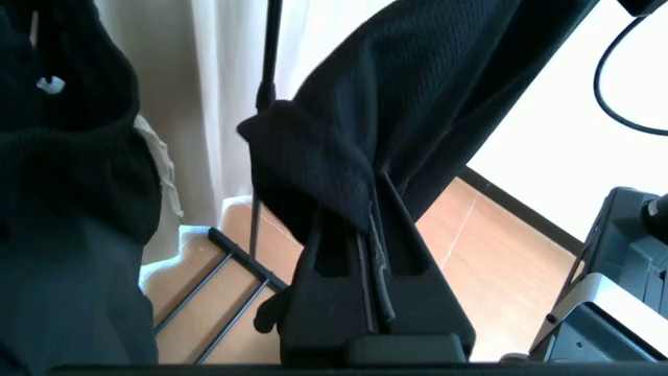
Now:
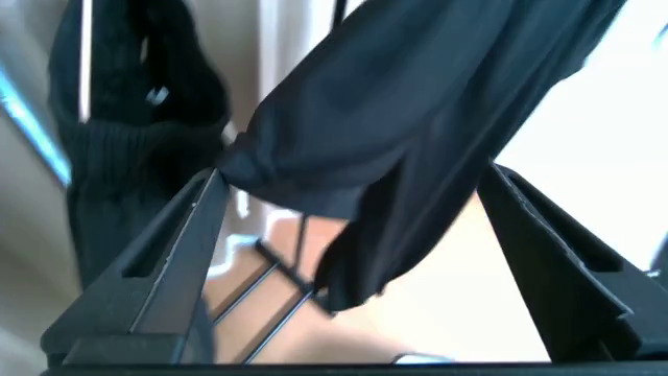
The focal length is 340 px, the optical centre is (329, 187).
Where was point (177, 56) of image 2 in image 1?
[73, 35]
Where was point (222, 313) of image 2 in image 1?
[175, 308]
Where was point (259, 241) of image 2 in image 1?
[211, 231]
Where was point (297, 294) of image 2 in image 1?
[255, 282]
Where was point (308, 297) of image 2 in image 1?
[266, 284]
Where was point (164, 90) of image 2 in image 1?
[58, 80]
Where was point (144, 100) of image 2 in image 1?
[28, 90]
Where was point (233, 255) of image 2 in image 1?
[185, 246]
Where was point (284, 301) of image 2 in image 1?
[241, 291]
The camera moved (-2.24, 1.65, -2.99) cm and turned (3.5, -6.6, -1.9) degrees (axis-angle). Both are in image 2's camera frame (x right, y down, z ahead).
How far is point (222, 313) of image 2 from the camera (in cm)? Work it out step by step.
Match in image 1: (175, 308)
Lens distortion: small
Without the rotation = (175, 308) rotated by (-3.5, 6.6, 1.9) degrees = (213, 321)
Shift in x = 213 - 222 = -9 px, too small to triangulate
Depth ≈ 116.0 cm
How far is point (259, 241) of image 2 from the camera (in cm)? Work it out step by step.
Match in image 1: (211, 231)
Lens distortion: small
Without the rotation = (211, 231) rotated by (-3.5, 6.6, 1.9) degrees = (251, 247)
Shift in x = 251 - 259 = -8 px, too small to triangulate
Depth ≈ 134.6 cm
